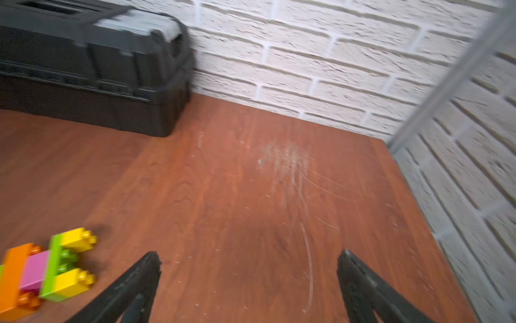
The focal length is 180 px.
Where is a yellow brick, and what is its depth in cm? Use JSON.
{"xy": [79, 240], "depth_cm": 22.5}
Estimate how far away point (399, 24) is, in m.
0.377
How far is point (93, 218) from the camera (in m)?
0.268
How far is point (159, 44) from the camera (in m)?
0.318
